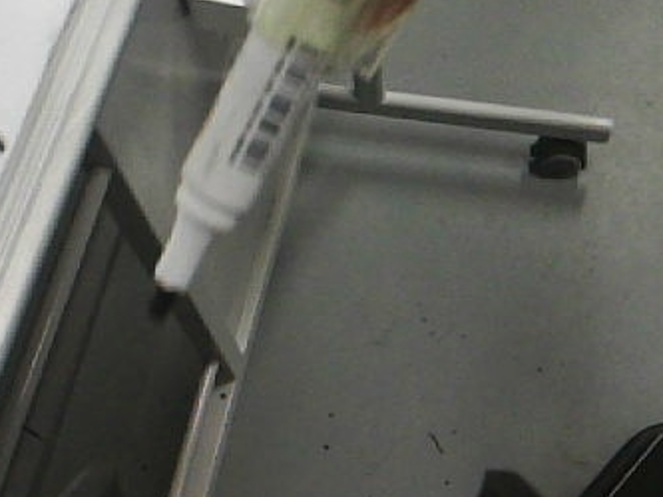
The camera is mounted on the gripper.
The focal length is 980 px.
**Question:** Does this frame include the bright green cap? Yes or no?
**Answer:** No.

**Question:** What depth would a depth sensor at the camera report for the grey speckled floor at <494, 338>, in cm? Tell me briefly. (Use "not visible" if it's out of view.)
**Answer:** Depth: 111.5 cm.

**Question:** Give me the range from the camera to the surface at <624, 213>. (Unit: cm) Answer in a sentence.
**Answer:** It's 117.2 cm away.

